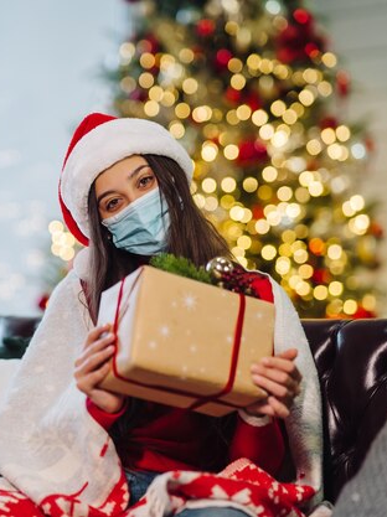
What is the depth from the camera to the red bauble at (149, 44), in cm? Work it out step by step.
Edge pixels: (144, 35), (155, 54)
Actual span parallel to the image plane ≈ 11.0 cm
Apparent span = √((155 − 144)² + (54 − 35)²) = 22 px
Focal length ≈ 830 px
Distance = focal length × actual span ÷ apparent span = 830 × 11.0 ÷ 22 = 415.0 cm
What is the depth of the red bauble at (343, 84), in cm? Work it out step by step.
Edge pixels: (342, 72), (344, 96)
Actual span parallel to the image plane ≈ 13.0 cm
Apparent span = √((344 − 342)² + (96 − 72)²) = 24 px
Distance = focal length × actual span ÷ apparent span = 830 × 13.0 ÷ 24 = 449.6 cm
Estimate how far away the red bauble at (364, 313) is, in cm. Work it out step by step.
Edge pixels: (352, 316), (376, 316)
Actual span parallel to the image plane ≈ 11.2 cm
Apparent span = 376 − 352 = 24 px
Distance = focal length × actual span ÷ apparent span = 830 × 11.2 ÷ 24 = 387.3 cm
